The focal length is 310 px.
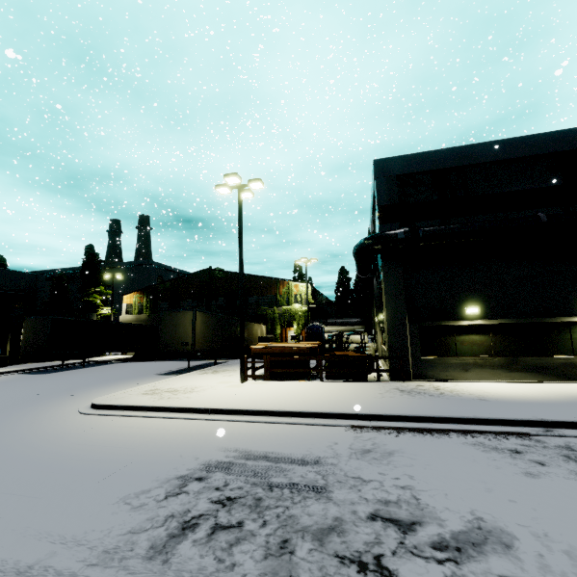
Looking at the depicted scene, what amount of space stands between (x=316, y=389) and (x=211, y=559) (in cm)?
896

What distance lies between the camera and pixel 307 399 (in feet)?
35.4

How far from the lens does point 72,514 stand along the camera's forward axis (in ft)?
15.4

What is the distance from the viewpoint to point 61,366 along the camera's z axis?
2639 cm

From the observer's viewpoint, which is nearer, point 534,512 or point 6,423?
point 534,512

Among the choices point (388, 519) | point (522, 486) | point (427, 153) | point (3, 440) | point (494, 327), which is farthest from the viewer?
point (427, 153)

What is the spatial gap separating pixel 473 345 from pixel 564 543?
453 inches

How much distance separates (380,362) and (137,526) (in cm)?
1972

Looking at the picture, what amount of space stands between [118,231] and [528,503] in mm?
78012

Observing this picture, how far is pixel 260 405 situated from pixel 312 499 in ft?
17.6

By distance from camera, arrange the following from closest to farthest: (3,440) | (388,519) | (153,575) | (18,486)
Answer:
(153,575) < (388,519) < (18,486) < (3,440)

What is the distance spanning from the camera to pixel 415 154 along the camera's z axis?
15.4 metres

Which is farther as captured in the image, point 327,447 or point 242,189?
point 242,189

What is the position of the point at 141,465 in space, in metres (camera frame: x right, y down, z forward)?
(-3.08, 3.71, 6.36)

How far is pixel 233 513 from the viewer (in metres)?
4.61

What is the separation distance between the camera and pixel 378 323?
2547 centimetres

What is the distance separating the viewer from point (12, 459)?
6.85m

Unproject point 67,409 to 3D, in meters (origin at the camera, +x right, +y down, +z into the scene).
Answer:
(-8.23, 4.54, 11.33)

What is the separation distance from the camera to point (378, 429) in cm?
826

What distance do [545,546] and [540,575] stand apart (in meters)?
0.60

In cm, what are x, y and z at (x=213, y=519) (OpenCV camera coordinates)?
(-110, 339, 448)

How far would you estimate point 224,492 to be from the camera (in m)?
5.22
